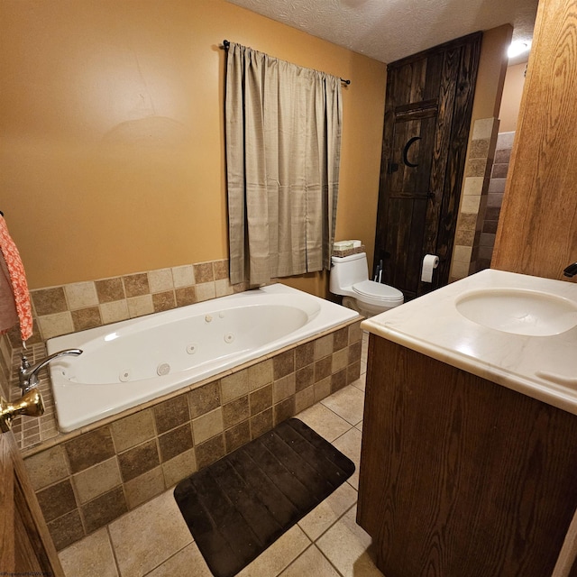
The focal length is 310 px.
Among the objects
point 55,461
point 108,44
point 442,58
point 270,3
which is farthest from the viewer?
point 442,58

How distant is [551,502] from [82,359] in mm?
1895

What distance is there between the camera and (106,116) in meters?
1.68

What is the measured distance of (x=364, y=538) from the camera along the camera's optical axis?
4.04 ft

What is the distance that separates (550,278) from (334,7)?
6.58 ft

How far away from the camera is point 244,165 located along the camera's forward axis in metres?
2.13

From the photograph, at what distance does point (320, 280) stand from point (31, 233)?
2098 mm

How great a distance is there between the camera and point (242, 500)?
138 centimetres

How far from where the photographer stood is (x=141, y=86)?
1.74 metres

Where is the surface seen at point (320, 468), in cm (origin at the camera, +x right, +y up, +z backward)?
(16, -88, -154)

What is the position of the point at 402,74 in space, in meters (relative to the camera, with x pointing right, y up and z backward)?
(1.01, 1.91, -2.79)

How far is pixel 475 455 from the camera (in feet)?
2.43

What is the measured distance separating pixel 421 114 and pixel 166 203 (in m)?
2.29

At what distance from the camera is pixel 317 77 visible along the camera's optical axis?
2305 millimetres

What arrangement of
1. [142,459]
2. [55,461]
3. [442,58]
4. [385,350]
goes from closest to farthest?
[385,350], [55,461], [142,459], [442,58]

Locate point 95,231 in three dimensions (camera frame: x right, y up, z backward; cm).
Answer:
(-109, 32, -177)

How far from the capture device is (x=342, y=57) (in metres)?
2.50

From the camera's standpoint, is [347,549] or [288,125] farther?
[288,125]

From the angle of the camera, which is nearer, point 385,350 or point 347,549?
point 385,350

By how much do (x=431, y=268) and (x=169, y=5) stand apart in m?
2.52

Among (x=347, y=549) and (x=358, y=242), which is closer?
(x=347, y=549)

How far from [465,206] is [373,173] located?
3.01ft

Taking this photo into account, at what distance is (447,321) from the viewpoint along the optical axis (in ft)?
2.89
